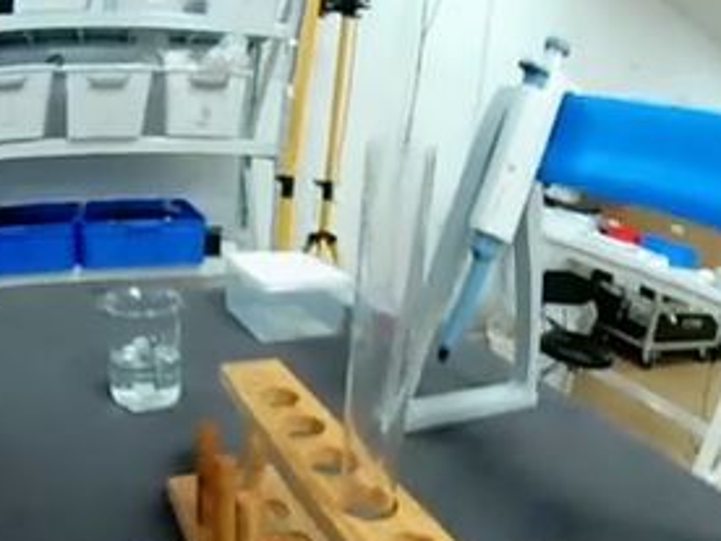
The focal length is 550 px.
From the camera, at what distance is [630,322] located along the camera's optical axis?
10.165 ft

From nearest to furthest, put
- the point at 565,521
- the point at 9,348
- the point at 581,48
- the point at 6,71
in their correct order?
the point at 565,521 < the point at 9,348 < the point at 6,71 < the point at 581,48

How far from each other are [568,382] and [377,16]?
1890 millimetres

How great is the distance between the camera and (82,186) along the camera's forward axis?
208.0 cm

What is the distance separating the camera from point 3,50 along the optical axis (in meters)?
1.670

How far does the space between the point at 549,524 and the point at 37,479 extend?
1.098 feet

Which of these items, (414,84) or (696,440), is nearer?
(696,440)

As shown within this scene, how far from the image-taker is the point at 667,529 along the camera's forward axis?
0.307 metres

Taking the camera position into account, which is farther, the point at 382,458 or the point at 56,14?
the point at 56,14

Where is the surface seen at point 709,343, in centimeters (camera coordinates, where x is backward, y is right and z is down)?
(-324.2, 240.8, 39.5)

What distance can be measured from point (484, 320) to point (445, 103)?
1242 mm

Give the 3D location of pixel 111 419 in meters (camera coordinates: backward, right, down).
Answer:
(-0.378, -0.191, 0.107)

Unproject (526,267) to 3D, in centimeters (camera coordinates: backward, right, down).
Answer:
(-44.4, 13.7, -0.5)

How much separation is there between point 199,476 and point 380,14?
2.629 metres

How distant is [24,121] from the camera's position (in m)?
1.441

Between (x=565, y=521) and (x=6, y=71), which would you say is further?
(x=6, y=71)

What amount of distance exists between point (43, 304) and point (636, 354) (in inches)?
130.23

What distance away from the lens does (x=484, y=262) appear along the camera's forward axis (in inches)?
13.83

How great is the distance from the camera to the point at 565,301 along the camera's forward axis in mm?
2154

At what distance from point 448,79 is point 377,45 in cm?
45.2

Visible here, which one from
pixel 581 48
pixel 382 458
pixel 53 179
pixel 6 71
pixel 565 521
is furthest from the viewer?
pixel 581 48

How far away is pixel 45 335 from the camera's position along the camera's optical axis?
521mm

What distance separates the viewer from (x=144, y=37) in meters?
1.795
